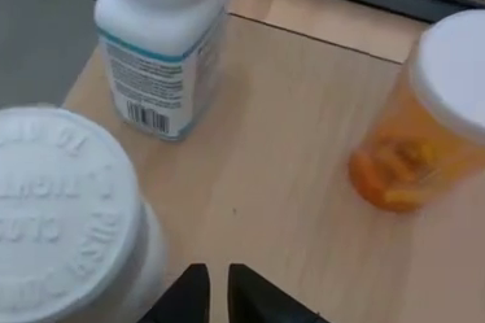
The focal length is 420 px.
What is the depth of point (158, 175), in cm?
17.9
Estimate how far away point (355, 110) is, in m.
0.194
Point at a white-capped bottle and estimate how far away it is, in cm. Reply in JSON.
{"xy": [21, 230], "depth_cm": 8.3}
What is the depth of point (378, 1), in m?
0.417
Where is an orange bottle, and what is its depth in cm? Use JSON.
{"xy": [449, 113], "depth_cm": 12.1}
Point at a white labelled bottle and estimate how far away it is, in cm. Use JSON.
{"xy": [156, 48], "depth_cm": 13.6}
